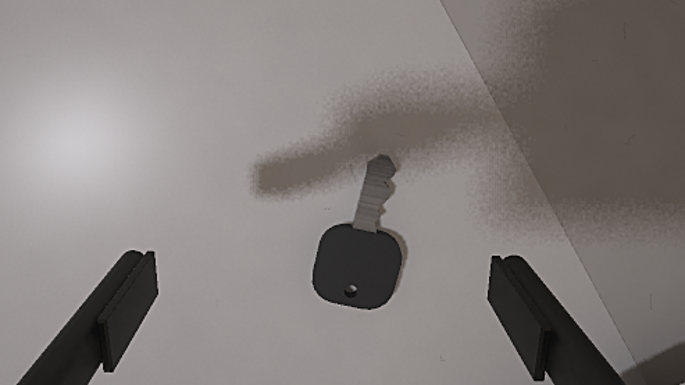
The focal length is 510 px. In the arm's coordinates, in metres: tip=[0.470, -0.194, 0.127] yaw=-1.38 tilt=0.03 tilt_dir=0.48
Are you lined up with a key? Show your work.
Key: at (360, 249)
Going straight down, the gripper lands at: (322, 208)
Error right in the picture ≈ 0.010 m
Error up in the picture ≈ -0.011 m
Picture right, in the arm's axes = (cos(yaw), sin(yaw)) = (cos(-1.38), sin(-1.38)) = (0.190, -0.982)
Picture up, in the arm's axes = (-sin(yaw), cos(yaw)) = (0.982, 0.190)
Move = error right · picture right + error up · picture up = 0.010 · (0.190, -0.982) + (-0.011) · (0.982, 0.190) = (-0.009, -0.012) m
Target = tip + move = (0.470, -0.194) + (-0.009, -0.012) = (0.461, -0.206) m
Length of the move = √((-0.009)² + (-0.012)²) = 0.015 m
Lined up (within 0.02 m)? 0.015 < 0.02, so yes
